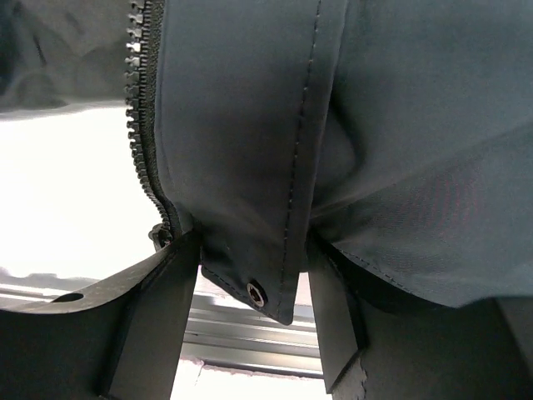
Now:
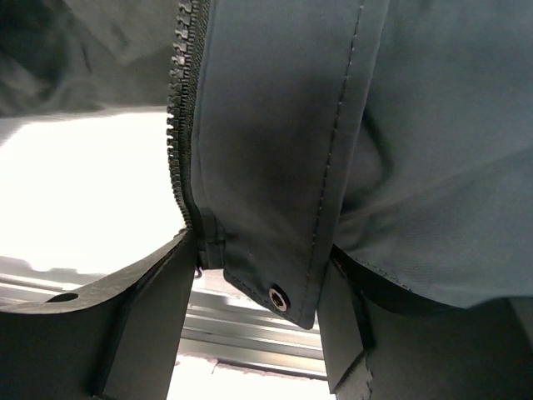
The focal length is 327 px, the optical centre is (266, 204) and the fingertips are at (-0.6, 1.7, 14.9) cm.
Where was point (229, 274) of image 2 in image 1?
[207, 269]
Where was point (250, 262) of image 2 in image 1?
[228, 257]
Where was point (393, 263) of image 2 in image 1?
[374, 253]
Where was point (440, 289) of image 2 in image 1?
[423, 278]
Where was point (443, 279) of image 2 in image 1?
[426, 268]
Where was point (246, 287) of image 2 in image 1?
[224, 282]
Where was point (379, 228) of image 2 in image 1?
[358, 219]
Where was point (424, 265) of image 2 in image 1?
[405, 254]
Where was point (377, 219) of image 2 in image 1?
[355, 210]
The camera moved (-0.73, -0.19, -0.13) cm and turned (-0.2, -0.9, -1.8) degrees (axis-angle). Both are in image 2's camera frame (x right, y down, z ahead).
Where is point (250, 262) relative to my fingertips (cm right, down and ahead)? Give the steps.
Same point in image 1: (228, 257)
Lens distortion: small
Corrected for the turn = (228, 257) rotated by (0.2, 0.9, 1.8) degrees = (232, 255)
Shift in x = 232 − 250 = -18 px
Pixels from centre = 232 − 266 = -34 px
Depth = (focal length × move right − pixels from centre × move ahead) ÷ shift = (327 × (-0.73) − (-34) × (-0.13)) ÷ (-18) = (-238.71 − 4.42) ÷ (-18) = -243.13 ÷ (-18) = 13.5 cm
Right of the camera = (x − centre x) × depth ÷ focal length = (250 − 266) × 13.5 ÷ 327 = -0.7 cm
Down from the camera = (y − centre y) × depth ÷ focal length = (262 − 204) × 13.5 ÷ 327 = 2.4 cm
From the fingertips = (right, down, depth) − fingertips = (-0.7, 2.4, 13.5) − (-0.6, 1.7, 14.9) = (-0.1, 0.7, -1.4) cm
Is that point where the fingertips would close? yes
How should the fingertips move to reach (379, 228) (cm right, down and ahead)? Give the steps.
Same point in image 1: (358, 219)
Lens distortion: small
Corrected for the turn = (358, 219) rotated by (0.2, 0.9, 1.8) degrees = (363, 221)
Shift in x = 363 − 379 = -16 px
Pixels from centre = 363 − 266 = 97 px
Depth = (focal length × move right − pixels from centre × move ahead) ÷ shift = (327 × (-0.73) − 97 × (-0.13)) ÷ (-16) = (-238.71 − (-12.61)) ÷ (-16) = -226.1 ÷ (-16) = 14.1 cm
Right of the camera = (x − centre x) × depth ÷ focal length = (379 − 266) × 14.1 ÷ 327 = 4.9 cm
Down from the camera = (y − centre y) × depth ÷ focal length = (228 − 204) × 14.1 ÷ 327 = 1.0 cm
From the fingertips = (right, down, depth) − fingertips = (4.9, 1.0, 14.1) − (-0.6, 1.7, 14.9) = (5.5, -0.7, -0.8) cm
Is that point where the fingertips would close? no
